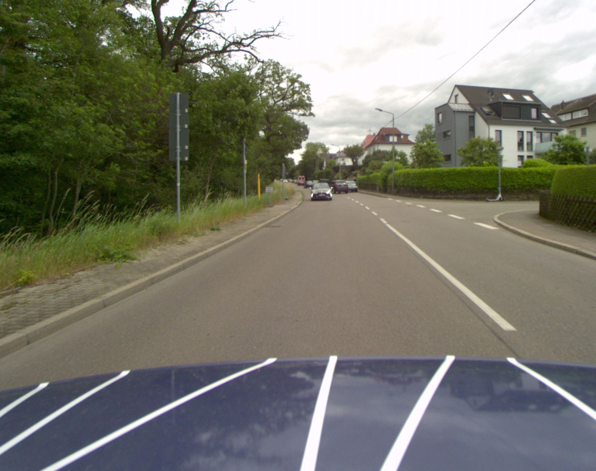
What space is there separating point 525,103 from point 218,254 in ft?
141

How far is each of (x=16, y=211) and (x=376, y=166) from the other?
3974cm

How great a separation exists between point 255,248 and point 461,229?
6457mm

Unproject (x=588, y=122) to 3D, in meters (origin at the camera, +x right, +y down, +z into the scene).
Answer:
(38.28, -14.59, 40.00)

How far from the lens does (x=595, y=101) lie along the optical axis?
40.0 meters

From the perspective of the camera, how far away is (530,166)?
26.1 metres

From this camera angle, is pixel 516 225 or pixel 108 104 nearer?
pixel 516 225

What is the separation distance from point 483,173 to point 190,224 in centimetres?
2242

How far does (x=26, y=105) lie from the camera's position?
1103 centimetres

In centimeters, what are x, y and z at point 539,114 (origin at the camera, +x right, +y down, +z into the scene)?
(2914, -1434, 3703)

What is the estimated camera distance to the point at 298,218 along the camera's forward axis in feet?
52.2

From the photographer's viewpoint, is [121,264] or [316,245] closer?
[121,264]

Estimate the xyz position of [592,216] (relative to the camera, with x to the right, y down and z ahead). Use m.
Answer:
(7.80, -0.47, 8.38)

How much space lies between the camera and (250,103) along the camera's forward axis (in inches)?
853

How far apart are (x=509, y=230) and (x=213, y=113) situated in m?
18.5

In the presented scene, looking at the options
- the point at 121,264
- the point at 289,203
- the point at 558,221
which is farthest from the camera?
the point at 289,203

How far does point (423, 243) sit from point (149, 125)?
43.0 feet

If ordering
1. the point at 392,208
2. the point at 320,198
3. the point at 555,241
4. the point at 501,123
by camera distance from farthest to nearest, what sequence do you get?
1. the point at 501,123
2. the point at 320,198
3. the point at 392,208
4. the point at 555,241

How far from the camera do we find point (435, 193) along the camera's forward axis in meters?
26.5

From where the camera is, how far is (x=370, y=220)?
13702 mm

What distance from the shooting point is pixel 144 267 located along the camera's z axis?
732 cm

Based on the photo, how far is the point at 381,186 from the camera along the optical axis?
124ft

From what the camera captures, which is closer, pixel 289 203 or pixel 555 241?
pixel 555 241
